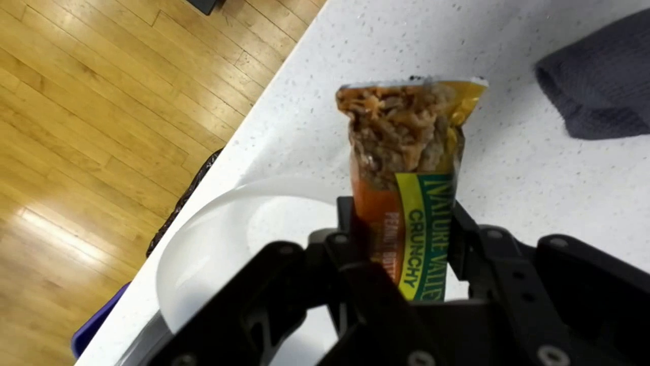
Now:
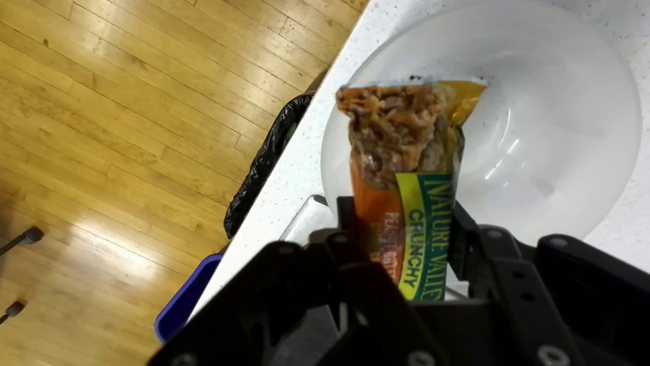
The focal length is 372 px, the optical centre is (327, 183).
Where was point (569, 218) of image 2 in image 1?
hidden
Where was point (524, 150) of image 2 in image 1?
hidden
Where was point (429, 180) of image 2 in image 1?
moved
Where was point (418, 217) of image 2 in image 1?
moved
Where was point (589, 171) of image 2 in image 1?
hidden
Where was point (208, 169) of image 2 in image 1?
[152, 183]
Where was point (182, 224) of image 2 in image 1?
[121, 234]
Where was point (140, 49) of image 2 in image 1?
[93, 59]
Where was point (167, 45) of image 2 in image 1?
[121, 60]
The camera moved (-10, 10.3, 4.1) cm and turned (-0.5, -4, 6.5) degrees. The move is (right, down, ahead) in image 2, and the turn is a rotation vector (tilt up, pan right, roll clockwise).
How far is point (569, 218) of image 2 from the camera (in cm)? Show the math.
Same point in image 1: hidden, so can't triangulate
Estimated depth ≈ 33.0 cm
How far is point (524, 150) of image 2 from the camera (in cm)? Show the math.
Same point in image 1: hidden, so can't triangulate
Estimated depth ≈ 31.7 cm
